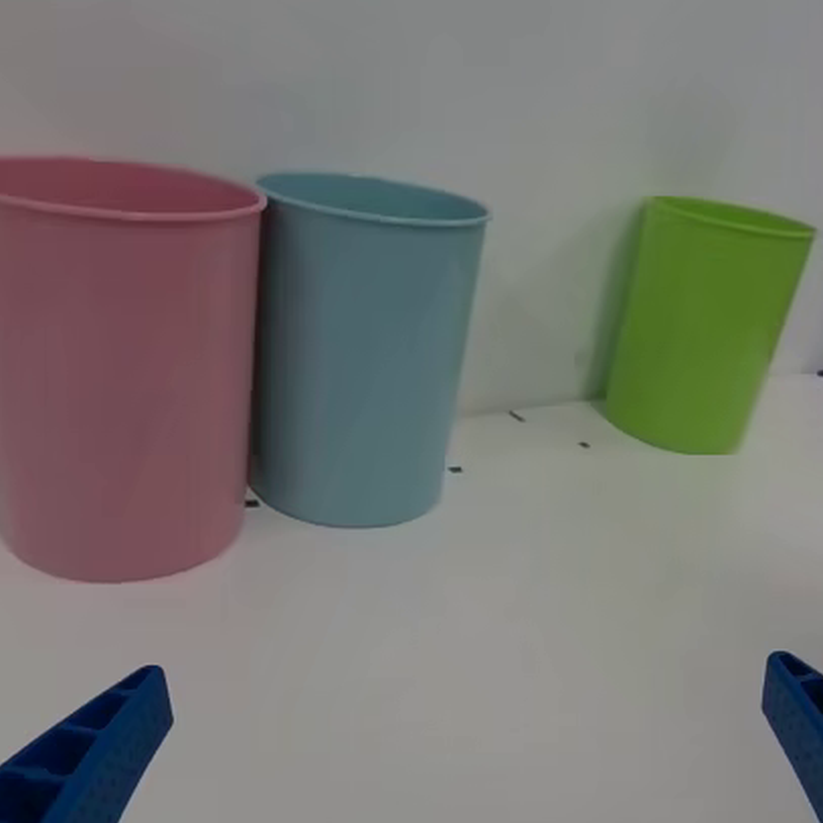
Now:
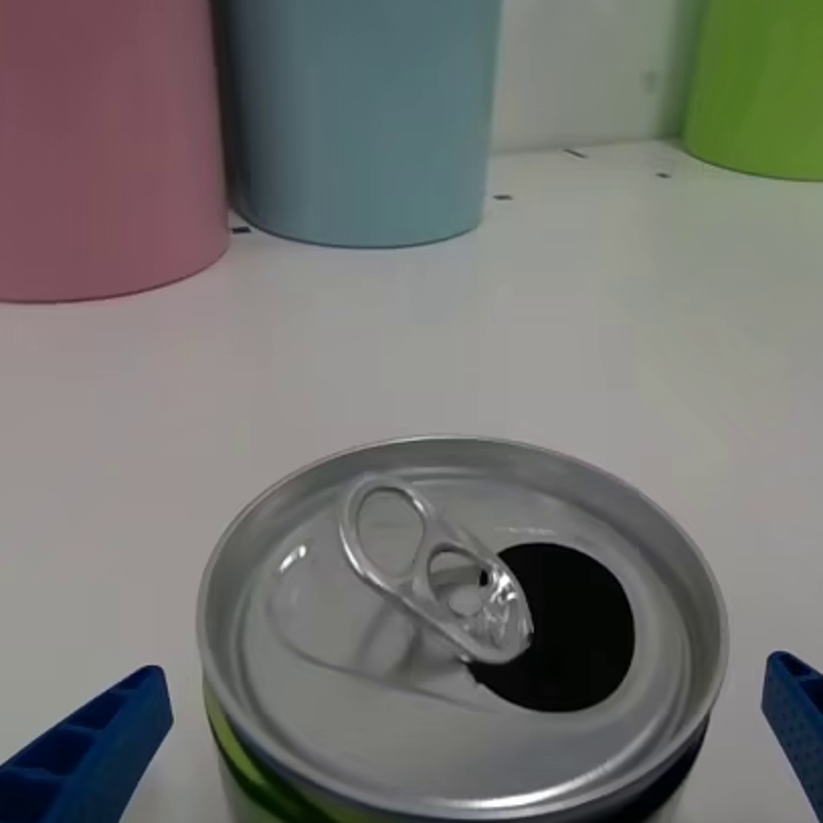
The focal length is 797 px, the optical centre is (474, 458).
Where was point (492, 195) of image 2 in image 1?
[448, 468]
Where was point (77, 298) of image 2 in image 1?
[133, 578]
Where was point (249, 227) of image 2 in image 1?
[260, 502]
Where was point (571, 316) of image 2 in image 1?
[502, 604]
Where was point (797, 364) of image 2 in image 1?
[663, 657]
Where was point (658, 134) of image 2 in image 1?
[585, 395]
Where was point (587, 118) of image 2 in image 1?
[528, 386]
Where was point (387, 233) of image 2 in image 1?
[367, 517]
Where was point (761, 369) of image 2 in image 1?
[636, 661]
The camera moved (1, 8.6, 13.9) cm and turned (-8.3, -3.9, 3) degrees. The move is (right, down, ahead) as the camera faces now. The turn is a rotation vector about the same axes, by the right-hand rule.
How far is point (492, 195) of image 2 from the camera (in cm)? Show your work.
Match in image 1: (448, 468)
Lens distortion: small
With the camera's turn undone = (448, 468) rotated by (8.3, 3.9, -3) degrees = (500, 352)
Parallax in y = 352 - 195 = 157 px
Pixels from centre = 352 - 458 = -106 px
Depth = (focal length * move down - pixels from centre * move ahead) / parallax = (797 * 8.6 - (-106) * 13.9) / 157 = (6854.2 - (-1473.4)) / 157 = 8327.6 / 157 = 53.0 cm
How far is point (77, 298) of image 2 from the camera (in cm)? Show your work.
Match in image 1: (133, 578)
Lens distortion: small
With the camera's turn undone = (133, 578) rotated by (8.3, 3.9, -3) degrees = (203, 476)
Parallax in y = 476 - 298 = 178 px
Pixels from centre = 476 - 458 = 18 px
Depth = (focal length * move down - pixels from centre * move ahead) / parallax = (797 * 8.6 - 18 * 13.9) / 178 = (6854.2 - 250.2) / 178 = 6604 / 178 = 37.1 cm
